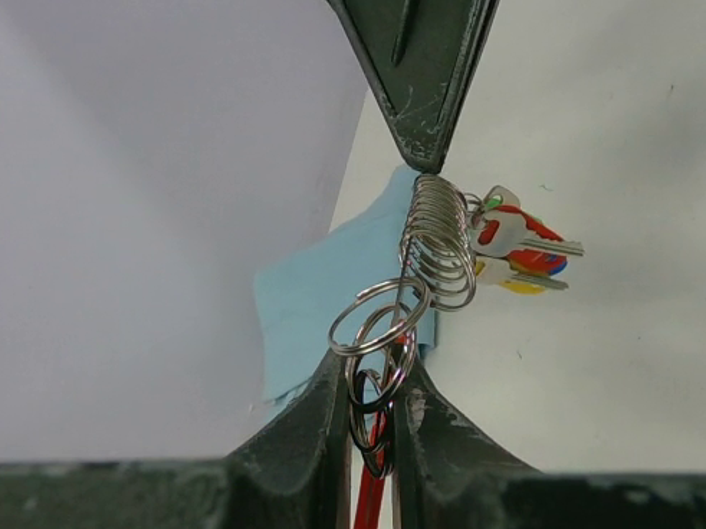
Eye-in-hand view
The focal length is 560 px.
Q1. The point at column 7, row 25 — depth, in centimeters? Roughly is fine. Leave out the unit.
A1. 63

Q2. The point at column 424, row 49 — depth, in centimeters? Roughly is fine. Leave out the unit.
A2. 18

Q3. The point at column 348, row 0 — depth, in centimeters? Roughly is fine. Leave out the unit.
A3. 19

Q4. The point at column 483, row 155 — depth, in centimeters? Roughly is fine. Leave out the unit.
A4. 53

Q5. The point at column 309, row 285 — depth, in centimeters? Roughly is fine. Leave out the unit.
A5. 61

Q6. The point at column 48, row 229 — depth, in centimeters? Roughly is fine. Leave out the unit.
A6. 62

